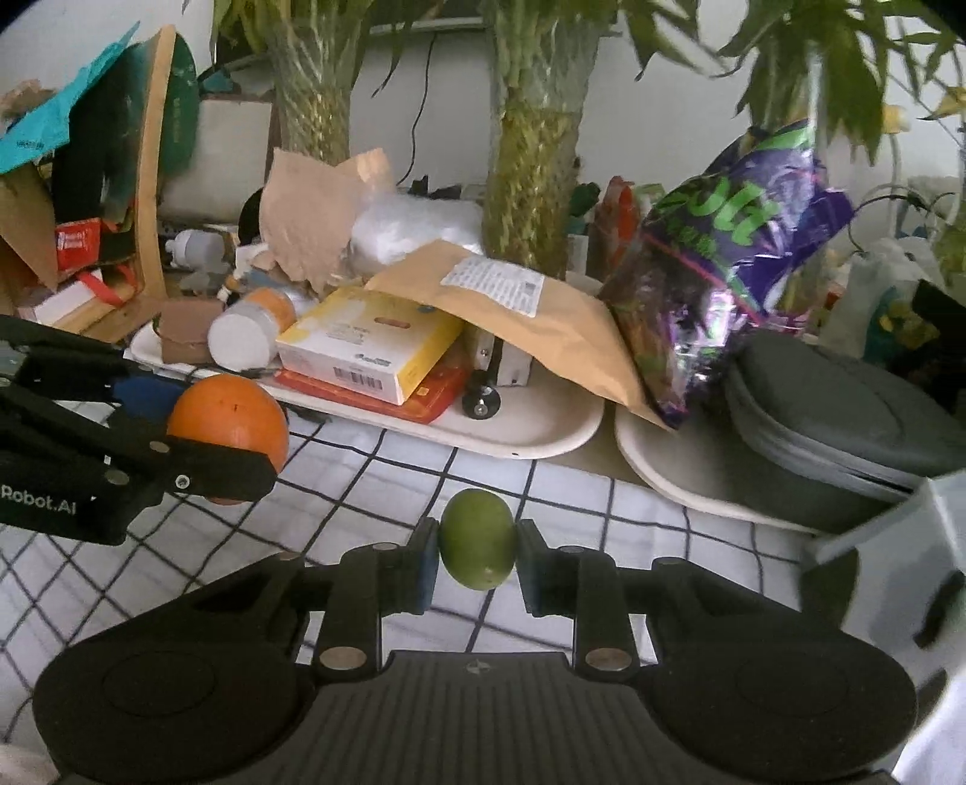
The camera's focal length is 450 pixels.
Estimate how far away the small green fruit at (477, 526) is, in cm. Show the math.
Real size ≈ 3.1 cm
Edge pixels: (477, 488), (477, 590)
Size in pixels = 590 − 488 = 102 px
Depth = focal length × real size / size in pixels = 450 × 3.1 / 102 = 13.7 cm
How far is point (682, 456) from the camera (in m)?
0.254
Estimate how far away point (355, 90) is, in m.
0.773
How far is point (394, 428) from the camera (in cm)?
27.0
